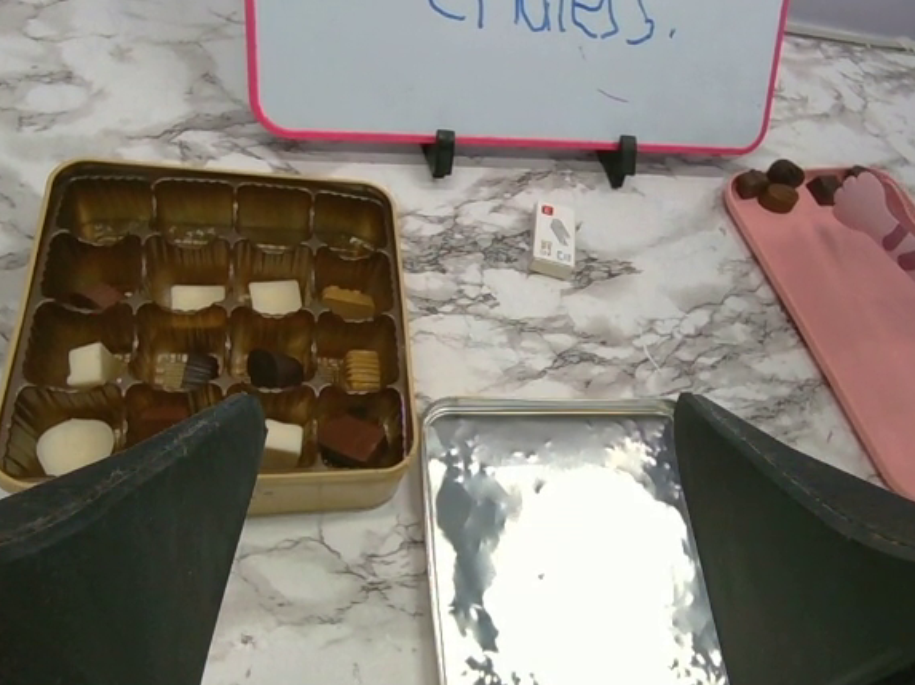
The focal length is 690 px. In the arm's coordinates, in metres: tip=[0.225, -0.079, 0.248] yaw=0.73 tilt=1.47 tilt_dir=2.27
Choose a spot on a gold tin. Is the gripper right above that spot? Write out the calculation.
Gold tin: pixel (147, 225)
Going straight down, the gripper lands at: (344, 622)
Gap right in the picture ≈ -0.136 m
Gap up in the picture ≈ 0.193 m
Picture right, in the arm's axes = (cos(yaw), sin(yaw)) = (cos(0.73), sin(0.73)) = (0.745, 0.667)
Picture up, in the arm's axes = (-sin(yaw), cos(yaw)) = (-0.667, 0.745)
Move = gap right × picture right + gap up × picture up = -0.136 × (0.745, 0.667) + 0.193 × (-0.667, 0.745) = (-0.230, 0.053) m
Goal = tip + move = (0.225, -0.079) + (-0.230, 0.053) = (-0.005, -0.026) m
Distance to move = √((-0.230)² + 0.053²) = 0.236 m
Lined up (within 0.02 m)? 0.236 ≥ 0.02, so no
